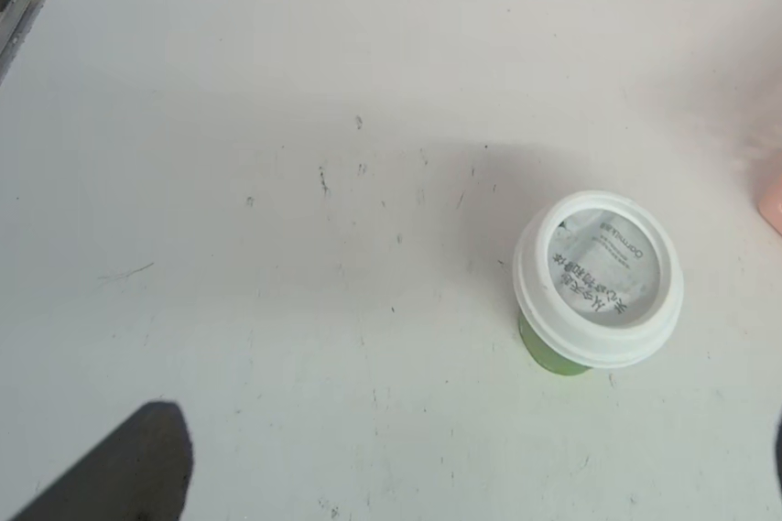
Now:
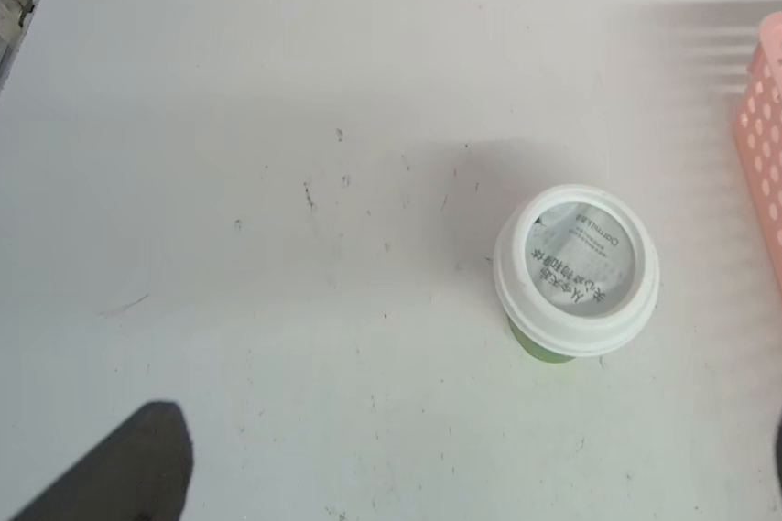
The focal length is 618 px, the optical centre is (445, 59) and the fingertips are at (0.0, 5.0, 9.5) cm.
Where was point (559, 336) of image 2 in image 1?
[578, 344]
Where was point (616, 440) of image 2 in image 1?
[623, 461]
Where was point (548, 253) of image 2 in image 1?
[569, 259]
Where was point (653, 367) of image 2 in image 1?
[664, 391]
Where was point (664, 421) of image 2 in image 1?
[673, 446]
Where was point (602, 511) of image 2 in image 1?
out of view
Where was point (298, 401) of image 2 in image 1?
[298, 388]
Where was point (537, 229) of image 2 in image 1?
[560, 233]
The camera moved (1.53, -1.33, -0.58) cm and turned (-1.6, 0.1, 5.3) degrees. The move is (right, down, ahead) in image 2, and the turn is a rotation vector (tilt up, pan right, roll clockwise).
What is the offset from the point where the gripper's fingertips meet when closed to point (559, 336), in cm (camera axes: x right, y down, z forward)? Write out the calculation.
Match in image 1: (578, 344)
Lens distortion: small
With the camera's turn undone = (578, 344) rotated by (1.6, -0.1, -5.3) degrees = (600, 310)
Shift in x = 600 - 559 = 41 px
Pixels from centre = 600 - 445 = 155 px
Depth = (focal length · move right - pixels from centre · move ahead) / shift = (618 · 1.53 - 155 · (-0.58)) / 41 = (945.54 - (-89.9)) / 41 = 1035.44 / 41 = 25.3 cm
Right of the camera ≈ 4.6 cm
Down from the camera ≈ 10.6 cm
From the fingertips = (right, down, depth) - fingertips = (4.6, 10.6, 25.3) - (0.0, 5.0, 9.5) = (4.6, 5.6, 15.8) cm
Would the fingertips close on that exact spot? no
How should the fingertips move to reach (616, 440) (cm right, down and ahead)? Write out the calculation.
Match in image 1: (623, 461)
Lens distortion: small, but non-square pixels can throw off triangulation
Estimated depth ≈ 29.8 cm
Right of the camera ≈ 8.1 cm
Down from the camera ≈ 17.2 cm
From the fingertips = (right, down, depth) - fingertips = (8.1, 17.2, 29.8) - (0.0, 5.0, 9.5) = (8.1, 12.2, 20.3) cm
Would the fingertips close on that exact spot? no
